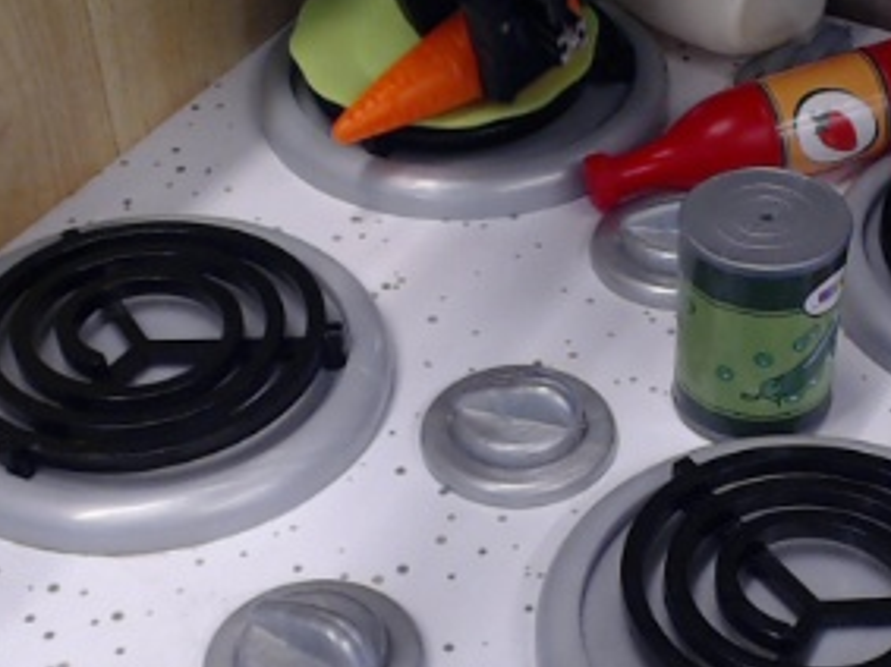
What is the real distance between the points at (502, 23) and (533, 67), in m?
0.042
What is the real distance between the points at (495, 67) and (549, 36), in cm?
3.0
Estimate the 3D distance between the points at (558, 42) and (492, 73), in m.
0.038
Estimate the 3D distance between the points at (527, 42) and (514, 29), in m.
0.009
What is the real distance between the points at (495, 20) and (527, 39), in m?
0.018
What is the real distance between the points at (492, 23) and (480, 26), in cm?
0.9
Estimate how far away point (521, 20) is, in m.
0.554
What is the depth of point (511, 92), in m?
0.583
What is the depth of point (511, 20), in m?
0.551
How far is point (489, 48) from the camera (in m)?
0.563
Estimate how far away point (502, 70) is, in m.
0.569
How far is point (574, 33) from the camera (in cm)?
54.8
